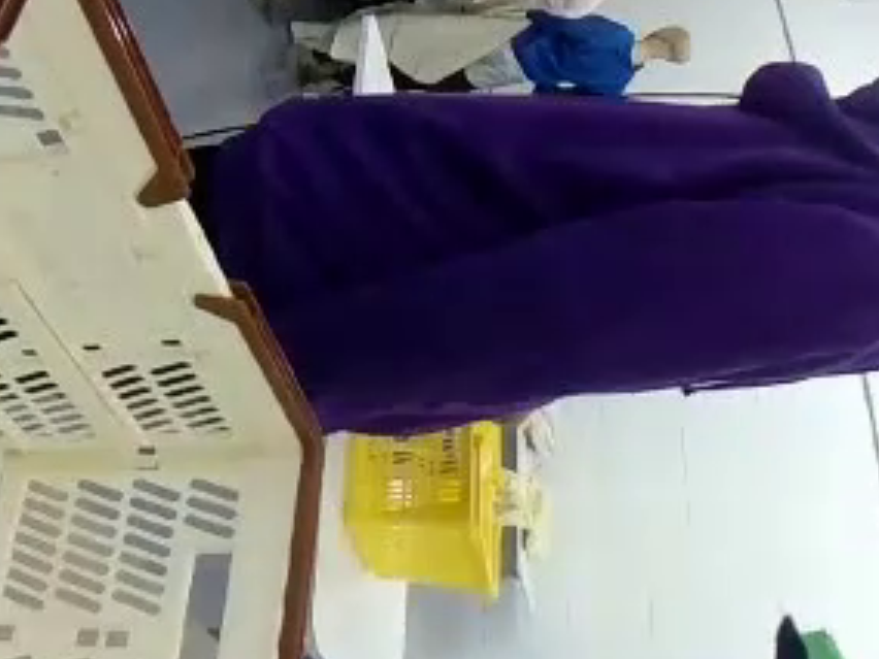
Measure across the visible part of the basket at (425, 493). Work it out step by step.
Real span ≈ 22.2 cm
Opposite edges: (344, 506), (496, 510)
Span in pixels = √((496 − 344)² + (510 − 506)²) = 152 px
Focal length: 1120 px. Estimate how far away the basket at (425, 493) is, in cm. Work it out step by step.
Distance = focal length × real span / span in pixels = 1120 × 22.2 / 152 = 163.6 cm
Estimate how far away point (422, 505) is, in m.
1.624
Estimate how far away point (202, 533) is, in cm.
62.1
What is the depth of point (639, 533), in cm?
507.3
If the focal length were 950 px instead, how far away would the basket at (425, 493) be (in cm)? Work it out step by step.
Distance = focal length × real span / span in pixels = 950 × 22.2 / 152 = 138.8 cm
